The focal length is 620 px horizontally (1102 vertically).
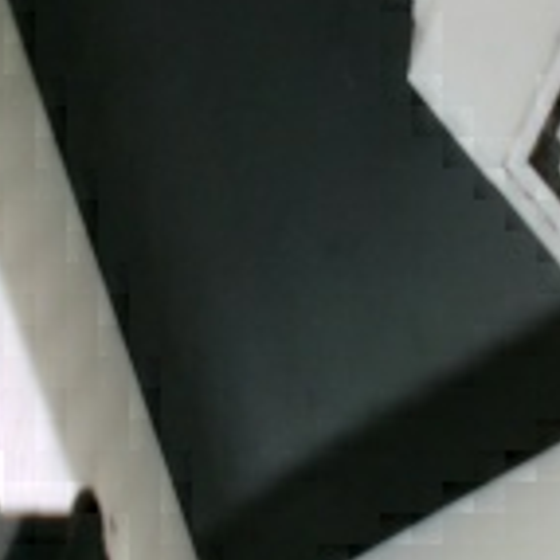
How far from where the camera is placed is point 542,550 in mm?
134

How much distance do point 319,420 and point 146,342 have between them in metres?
0.047

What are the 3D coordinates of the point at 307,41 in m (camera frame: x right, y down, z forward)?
(0.006, -0.031, 0.141)

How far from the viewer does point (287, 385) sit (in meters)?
0.161

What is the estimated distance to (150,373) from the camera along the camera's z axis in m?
0.169

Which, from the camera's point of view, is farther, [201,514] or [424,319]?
[201,514]

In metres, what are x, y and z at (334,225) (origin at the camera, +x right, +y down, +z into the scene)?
(0.013, -0.007, 0.149)

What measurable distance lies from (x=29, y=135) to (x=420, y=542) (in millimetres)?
110

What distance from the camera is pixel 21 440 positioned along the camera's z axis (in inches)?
5.76

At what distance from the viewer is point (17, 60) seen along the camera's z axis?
154 millimetres

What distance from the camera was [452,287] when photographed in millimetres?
145

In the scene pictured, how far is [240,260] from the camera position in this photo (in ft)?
0.513

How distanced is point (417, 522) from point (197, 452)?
2.33 inches

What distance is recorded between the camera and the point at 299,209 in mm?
150

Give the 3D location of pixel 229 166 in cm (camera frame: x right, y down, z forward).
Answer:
(-1.2, -1.6, 15.2)

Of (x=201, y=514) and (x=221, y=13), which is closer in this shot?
(x=221, y=13)

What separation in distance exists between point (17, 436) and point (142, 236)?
0.038 m

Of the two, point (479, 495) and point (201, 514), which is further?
point (201, 514)

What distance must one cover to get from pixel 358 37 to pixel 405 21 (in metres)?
0.011

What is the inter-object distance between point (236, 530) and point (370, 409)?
0.043 metres

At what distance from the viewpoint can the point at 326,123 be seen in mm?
144
